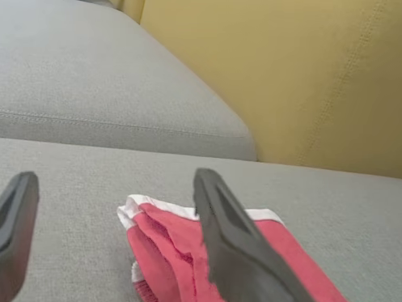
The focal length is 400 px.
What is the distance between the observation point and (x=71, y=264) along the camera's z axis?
27.1 cm

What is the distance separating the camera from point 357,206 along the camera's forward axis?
51.7 centimetres

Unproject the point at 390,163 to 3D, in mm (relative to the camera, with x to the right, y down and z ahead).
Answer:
(345, 23, 824)

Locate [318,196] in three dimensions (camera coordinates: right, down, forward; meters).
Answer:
(0.136, 0.054, 0.509)

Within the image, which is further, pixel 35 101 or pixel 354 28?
pixel 354 28

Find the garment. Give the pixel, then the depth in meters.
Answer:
(169, 278), 0.226 meters

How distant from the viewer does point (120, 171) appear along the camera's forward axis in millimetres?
419

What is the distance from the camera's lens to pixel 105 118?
629mm

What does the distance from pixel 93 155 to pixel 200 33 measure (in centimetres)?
77.5

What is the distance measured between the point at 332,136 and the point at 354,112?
54 millimetres

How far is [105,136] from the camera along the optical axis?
24.53 inches

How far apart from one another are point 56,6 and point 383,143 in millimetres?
1018

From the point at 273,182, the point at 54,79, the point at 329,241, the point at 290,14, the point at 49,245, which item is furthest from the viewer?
the point at 290,14

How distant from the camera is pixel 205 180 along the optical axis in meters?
0.100

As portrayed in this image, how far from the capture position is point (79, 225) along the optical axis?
0.311m

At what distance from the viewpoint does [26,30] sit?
2.815 ft

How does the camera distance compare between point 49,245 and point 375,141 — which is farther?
point 375,141
